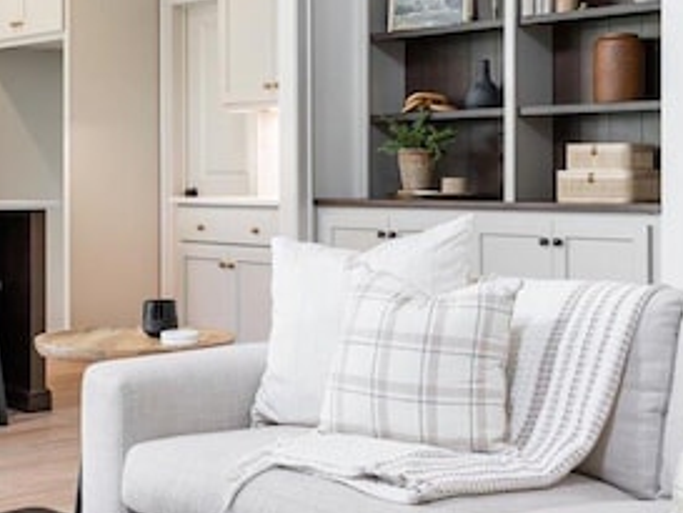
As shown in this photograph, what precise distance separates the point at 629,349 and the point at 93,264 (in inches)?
215

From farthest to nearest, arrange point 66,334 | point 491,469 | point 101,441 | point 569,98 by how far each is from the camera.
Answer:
1. point 569,98
2. point 66,334
3. point 101,441
4. point 491,469

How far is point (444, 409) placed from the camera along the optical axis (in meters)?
2.73

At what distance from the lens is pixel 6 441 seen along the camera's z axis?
5.32 m

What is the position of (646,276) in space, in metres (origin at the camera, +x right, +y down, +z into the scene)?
(1.02, 0.06, 4.58)

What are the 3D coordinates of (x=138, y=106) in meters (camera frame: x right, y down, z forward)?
(-1.24, -0.92, 8.03)

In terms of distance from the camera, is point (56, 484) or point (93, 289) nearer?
point (56, 484)

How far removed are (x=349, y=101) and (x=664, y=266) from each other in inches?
71.1

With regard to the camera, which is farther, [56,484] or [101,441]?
[56,484]

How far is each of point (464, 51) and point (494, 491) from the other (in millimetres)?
3545

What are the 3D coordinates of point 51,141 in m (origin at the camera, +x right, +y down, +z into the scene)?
(-2.01, -0.79, 9.06)

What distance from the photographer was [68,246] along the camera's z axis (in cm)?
767

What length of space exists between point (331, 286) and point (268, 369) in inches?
9.8

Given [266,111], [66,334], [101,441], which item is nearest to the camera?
[101,441]

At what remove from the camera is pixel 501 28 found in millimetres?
5459

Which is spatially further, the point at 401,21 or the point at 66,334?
the point at 401,21

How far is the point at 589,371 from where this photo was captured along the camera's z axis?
272 cm

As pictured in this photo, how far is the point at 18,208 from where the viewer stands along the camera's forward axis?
5.93 meters

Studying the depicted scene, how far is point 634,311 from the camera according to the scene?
2723 mm

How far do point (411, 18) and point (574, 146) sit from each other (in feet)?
3.72

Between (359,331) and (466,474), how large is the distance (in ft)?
1.50

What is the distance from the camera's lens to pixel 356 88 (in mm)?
5846

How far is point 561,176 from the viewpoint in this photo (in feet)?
16.3
